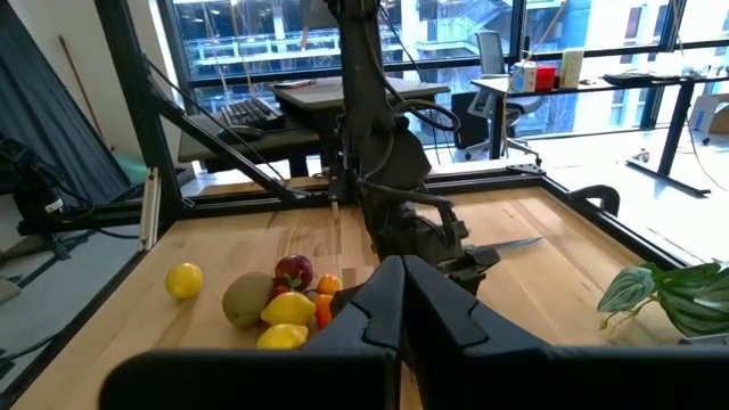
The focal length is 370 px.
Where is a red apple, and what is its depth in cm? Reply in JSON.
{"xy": [294, 271], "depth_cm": 45.5}
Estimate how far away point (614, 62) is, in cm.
345.7
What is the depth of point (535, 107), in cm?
332.5
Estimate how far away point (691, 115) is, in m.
3.399
